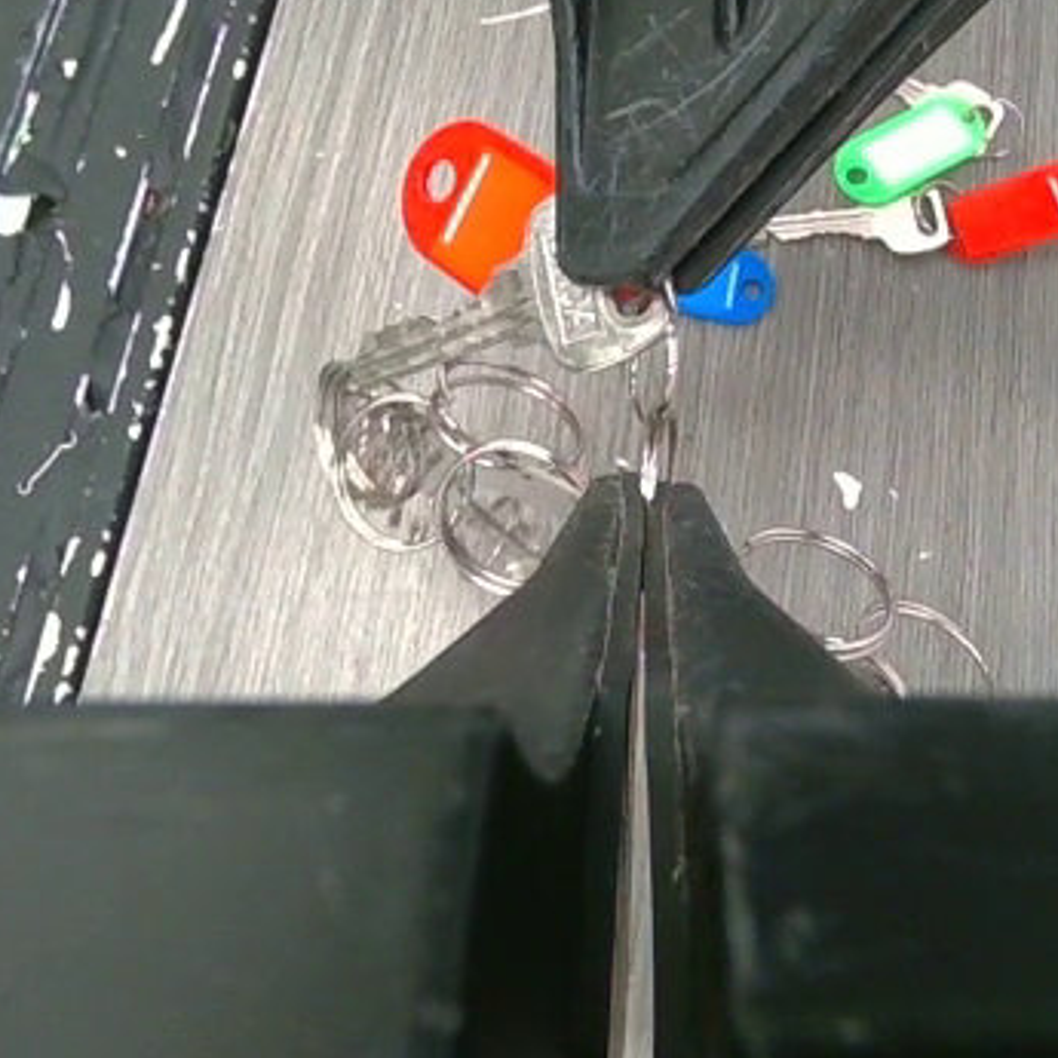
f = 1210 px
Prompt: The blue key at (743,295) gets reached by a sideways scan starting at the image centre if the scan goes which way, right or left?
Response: right

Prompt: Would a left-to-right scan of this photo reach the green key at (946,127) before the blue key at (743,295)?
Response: no

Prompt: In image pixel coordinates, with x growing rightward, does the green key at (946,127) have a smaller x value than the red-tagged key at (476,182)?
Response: no

